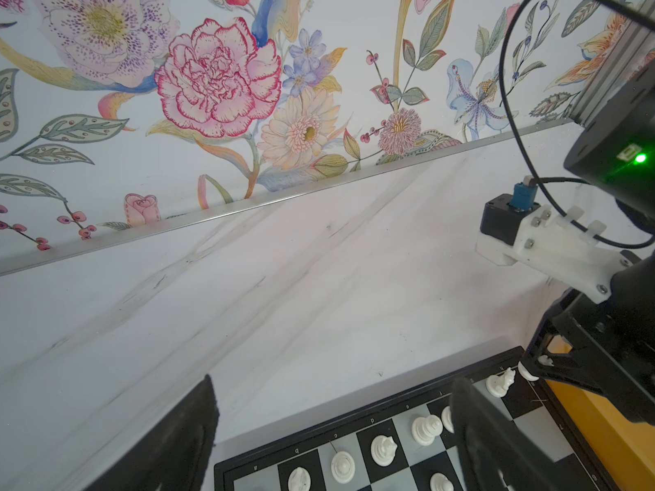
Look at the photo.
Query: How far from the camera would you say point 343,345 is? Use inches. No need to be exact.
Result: 12
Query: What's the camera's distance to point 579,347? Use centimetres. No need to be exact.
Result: 17
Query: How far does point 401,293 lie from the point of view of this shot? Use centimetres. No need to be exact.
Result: 35
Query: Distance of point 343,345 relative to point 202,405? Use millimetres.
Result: 245
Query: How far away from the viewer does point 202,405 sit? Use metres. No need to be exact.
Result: 0.09
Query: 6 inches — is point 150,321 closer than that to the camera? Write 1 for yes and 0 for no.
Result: 0
